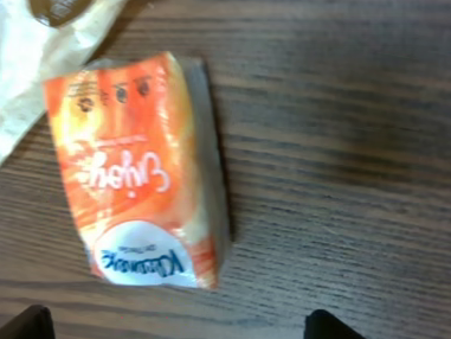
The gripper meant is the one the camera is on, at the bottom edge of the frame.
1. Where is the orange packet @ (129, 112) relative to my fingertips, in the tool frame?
1.8 centimetres left / 4.3 centimetres up / 4.4 centimetres forward
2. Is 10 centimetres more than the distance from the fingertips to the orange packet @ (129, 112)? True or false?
true
